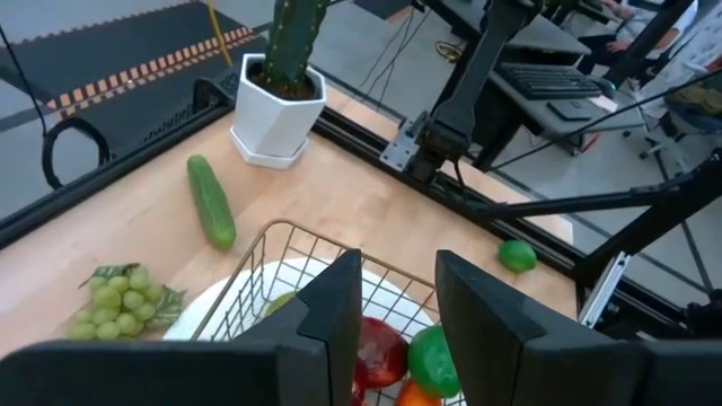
Would a 3 cm slot accommodate the green fruit at 517,255 widthwise?
=> no
What's the depth to the red fruit at 381,343 (centimetres)? Tell me briefly.
=> Approximately 39.3 cm.
What depth would a depth sensor at the camera report for the green fruit at 517,255 (centimetres)? Tell me briefly.
=> Estimated at 63.0 cm.
the depth at the green cactus at 282,80 (centimetres)? Tell me briefly.
=> 54.0 cm.
